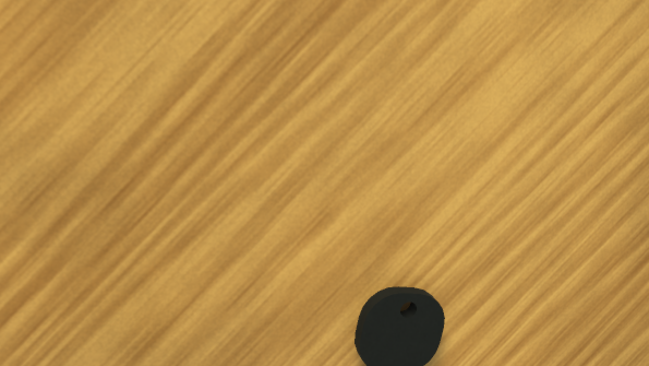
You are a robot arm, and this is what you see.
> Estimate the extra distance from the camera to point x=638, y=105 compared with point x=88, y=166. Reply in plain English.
It's 3.1 centimeters deeper.
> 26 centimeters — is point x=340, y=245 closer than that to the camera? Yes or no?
yes
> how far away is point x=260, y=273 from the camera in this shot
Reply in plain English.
Roughly 12.8 centimeters from the viewpoint.
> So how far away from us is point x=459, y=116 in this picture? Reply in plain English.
Its depth is about 13.1 centimeters.
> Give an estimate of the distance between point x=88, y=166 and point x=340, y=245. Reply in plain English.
It's about 5.4 centimeters.
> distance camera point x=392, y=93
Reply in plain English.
12.5 centimeters from the camera.
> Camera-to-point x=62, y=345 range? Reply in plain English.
Maybe 12.0 centimeters.
